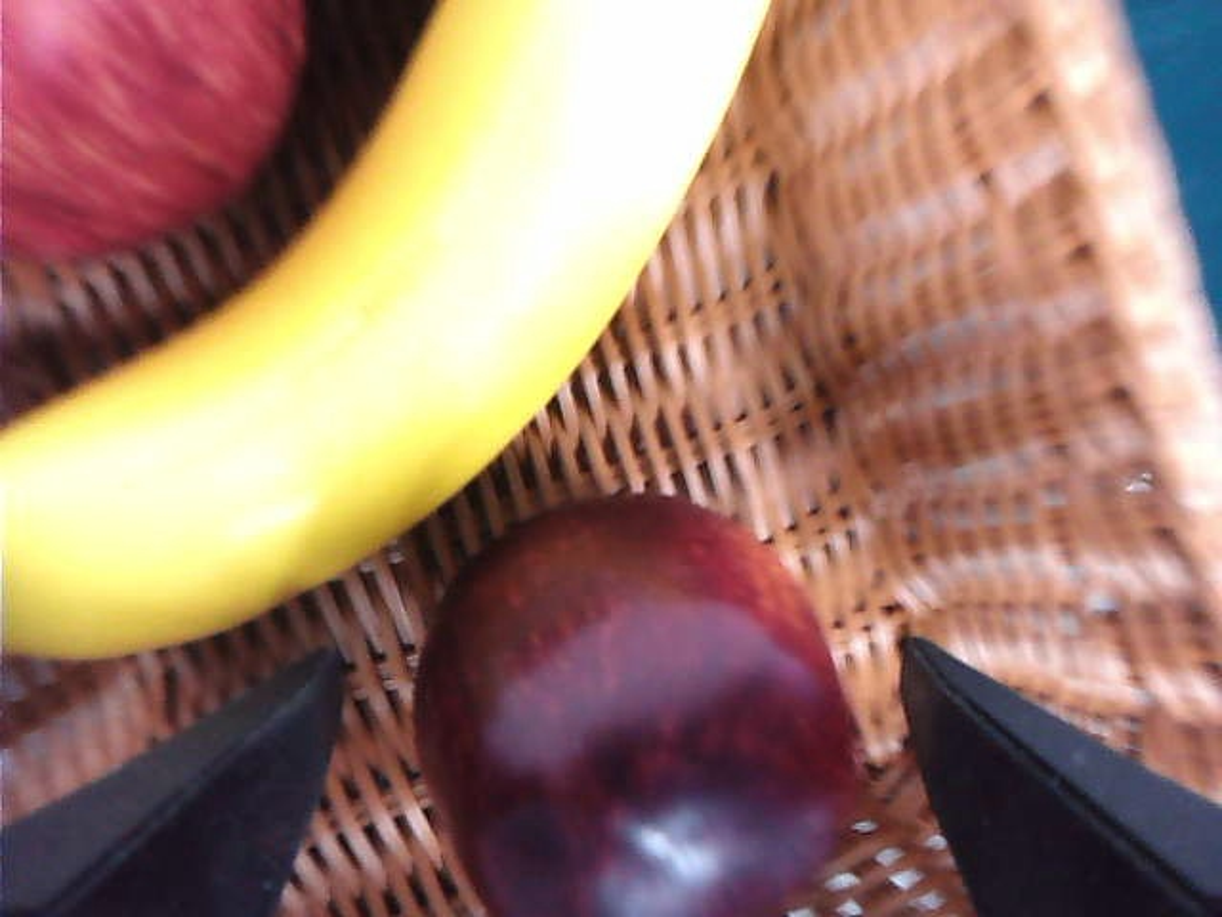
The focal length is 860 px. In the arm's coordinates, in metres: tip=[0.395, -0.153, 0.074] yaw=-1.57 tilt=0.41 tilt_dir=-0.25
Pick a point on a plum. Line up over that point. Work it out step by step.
Plum: pixel (640, 707)
Where the gripper would land: (632, 668)
Error right in the picture ≈ -0.001 m
Error up in the picture ≈ -0.001 m
Picture right, in the arm's axes = (cos(yaw), sin(yaw)) = (cos(-1.57), sin(-1.57)) = (0.001, -1.000)
Picture up, in the arm's axes = (-sin(yaw), cos(yaw)) = (1.000, 0.001)
Move = error right × picture right + error up × picture up = -0.001 × (0.001, -1.000) + (-0.001) × (1.000, 0.001) = (-0.001, 0.001) m
New position = tip + move = (0.395, -0.153) + (-0.001, 0.001) = (0.394, -0.152) m
Length of the move = √((-0.001)² + 0.001²) = 0.001 m
Lined up before moving (within 0.02 m)? 0.001 < 0.02, so yes
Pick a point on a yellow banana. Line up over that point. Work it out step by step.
Yellow banana: pixel (365, 363)
Where the gripper would land: (632, 668)
Error right in the picture ≈ -0.036 m
Error up in the picture ≈ 0.043 m
Picture right, in the arm's axes = (cos(yaw), sin(yaw)) = (cos(-1.57), sin(-1.57)) = (0.001, -1.000)
Picture up, in the arm's axes = (-sin(yaw), cos(yaw)) = (1.000, 0.001)
Move = error right × picture right + error up × picture up = -0.036 × (0.001, -1.000) + 0.043 × (1.000, 0.001) = (0.043, 0.036) m
New position = tip + move = (0.395, -0.153) + (0.043, 0.036) = (0.438, -0.117) m
Length of the move = √(0.043² + 0.036²) = 0.056 m
Lined up before moving (within 0.02 m)? 0.056 ≥ 0.02, so no
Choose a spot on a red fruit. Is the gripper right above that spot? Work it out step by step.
Red fruit: pixel (134, 106)
Where the gripper would land: (632, 668)
Error right in the picture ≈ -0.059 m
Error up in the picture ≈ 0.071 m
Picture right, in the arm's axes = (cos(yaw), sin(yaw)) = (cos(-1.57), sin(-1.57)) = (0.001, -1.000)
Picture up, in the arm's axes = (-sin(yaw), cos(yaw)) = (1.000, 0.001)
Move = error right × picture right + error up × picture up = -0.059 × (0.001, -1.000) + 0.071 × (1.000, 0.001) = (0.071, 0.059) m
New position = tip + move = (0.395, -0.153) + (0.071, 0.059) = (0.466, -0.094) m
Length of the move = √(0.071² + 0.059²) = 0.092 m
Lined up (within 0.02 m)? 0.092 ≥ 0.02, so no
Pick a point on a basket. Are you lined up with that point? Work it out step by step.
Basket: pixel (953, 384)
Where the gripper would land: (632, 668)
Error right in the picture ≈ 0.054 m
Error up in the picture ≈ 0.042 m
Picture right, in the arm's axes = (cos(yaw), sin(yaw)) = (cos(-1.57), sin(-1.57)) = (0.001, -1.000)
Picture up, in the arm's axes = (-sin(yaw), cos(yaw)) = (1.000, 0.001)
Move = error right × picture right + error up × picture up = 0.054 × (0.001, -1.000) + 0.042 × (1.000, 0.001) = (0.042, -0.054) m
New position = tip + move = (0.395, -0.153) + (0.042, -0.054) = (0.437, -0.207) m
Length of the move = √(0.042² + (-0.054)²) = 0.068 m
Lined up (within 0.02 m)? 0.068 ≥ 0.02, so no
